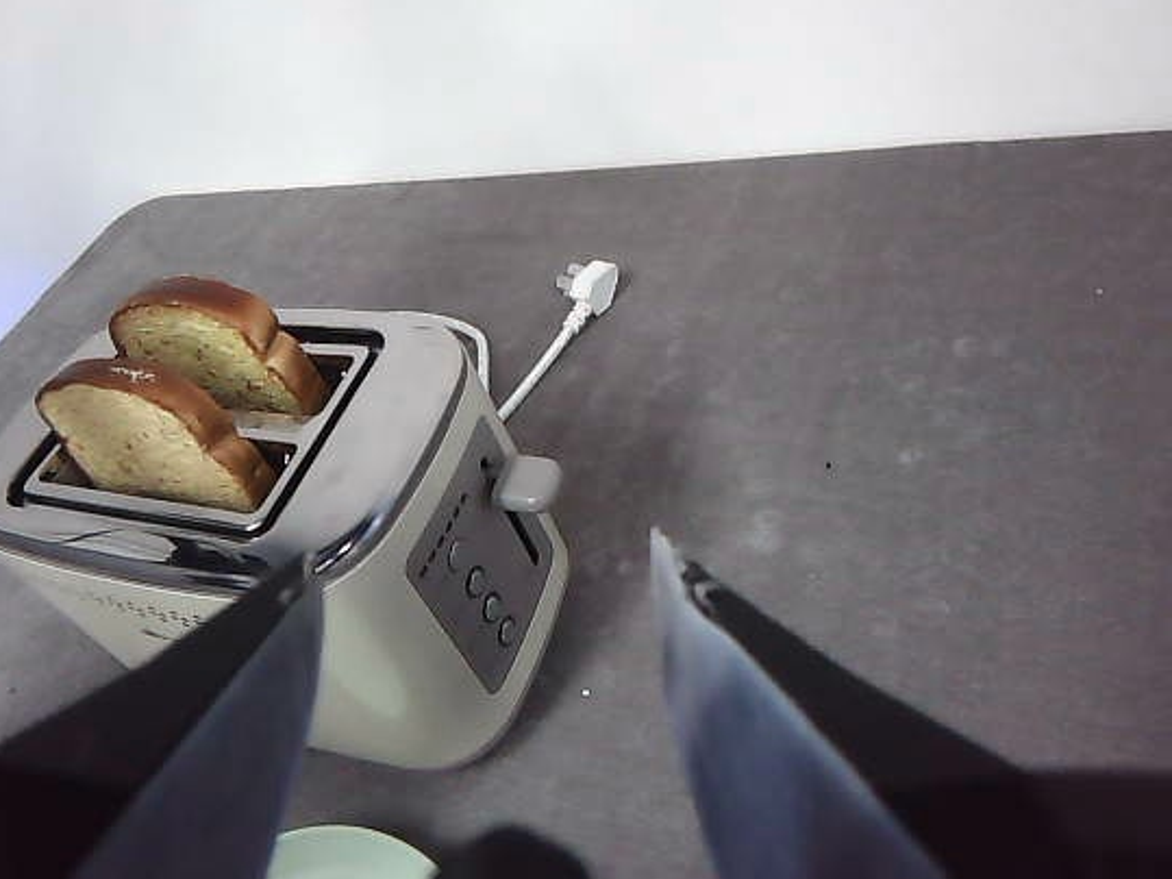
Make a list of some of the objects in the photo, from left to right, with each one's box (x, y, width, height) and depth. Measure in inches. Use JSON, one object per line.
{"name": "bread slice", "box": [37, 359, 239, 152], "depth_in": 16.9}
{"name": "bread slice", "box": [109, 276, 219, 140], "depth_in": 17.7}

